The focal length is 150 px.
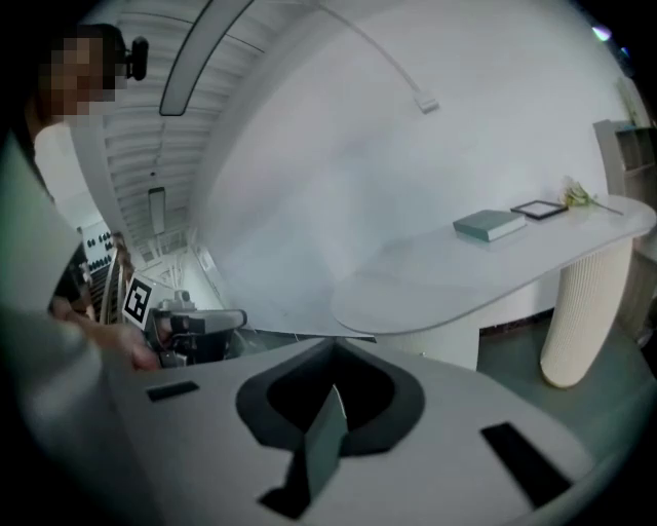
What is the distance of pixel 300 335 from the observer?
5.416 feet

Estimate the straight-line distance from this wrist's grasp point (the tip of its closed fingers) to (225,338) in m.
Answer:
0.205

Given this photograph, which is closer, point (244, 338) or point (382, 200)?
point (382, 200)

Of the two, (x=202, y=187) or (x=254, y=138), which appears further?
(x=202, y=187)

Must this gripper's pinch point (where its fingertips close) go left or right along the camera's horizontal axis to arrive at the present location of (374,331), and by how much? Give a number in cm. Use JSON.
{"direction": "right", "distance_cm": 9.4}

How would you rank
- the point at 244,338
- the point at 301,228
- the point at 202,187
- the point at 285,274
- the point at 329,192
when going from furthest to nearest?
the point at 244,338
the point at 202,187
the point at 285,274
the point at 301,228
the point at 329,192

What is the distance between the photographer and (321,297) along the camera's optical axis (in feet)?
4.016

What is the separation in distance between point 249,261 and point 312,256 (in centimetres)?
86.3

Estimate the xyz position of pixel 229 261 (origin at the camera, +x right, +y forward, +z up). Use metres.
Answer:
(-1.335, 1.813, 0.007)

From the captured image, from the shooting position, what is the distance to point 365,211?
2.649ft

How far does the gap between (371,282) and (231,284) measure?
2.237 meters

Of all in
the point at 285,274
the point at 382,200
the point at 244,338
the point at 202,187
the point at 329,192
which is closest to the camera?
the point at 382,200

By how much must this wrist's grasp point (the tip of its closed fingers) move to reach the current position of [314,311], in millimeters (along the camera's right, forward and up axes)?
(-143, 1240, -395)

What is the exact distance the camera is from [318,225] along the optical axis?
3.227ft

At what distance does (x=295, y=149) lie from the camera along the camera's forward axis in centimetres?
84.1

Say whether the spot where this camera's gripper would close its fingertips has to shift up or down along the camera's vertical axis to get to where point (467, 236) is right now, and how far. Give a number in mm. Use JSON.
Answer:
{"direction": "up", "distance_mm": 144}

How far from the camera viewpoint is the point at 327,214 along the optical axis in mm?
922

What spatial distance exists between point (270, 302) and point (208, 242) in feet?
4.620

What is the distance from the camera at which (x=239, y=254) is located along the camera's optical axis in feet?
5.275

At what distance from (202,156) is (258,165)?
47.20 inches

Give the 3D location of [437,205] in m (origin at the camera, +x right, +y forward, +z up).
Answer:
(0.505, 0.626, 0.266)

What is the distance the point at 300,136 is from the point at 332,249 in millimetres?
751

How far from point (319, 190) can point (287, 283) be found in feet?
2.788

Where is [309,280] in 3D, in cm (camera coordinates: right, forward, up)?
(-17.5, 122.0, -15.2)

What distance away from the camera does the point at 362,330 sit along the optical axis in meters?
0.310

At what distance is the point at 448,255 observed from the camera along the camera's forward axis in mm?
414

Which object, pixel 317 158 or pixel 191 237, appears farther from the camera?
pixel 191 237
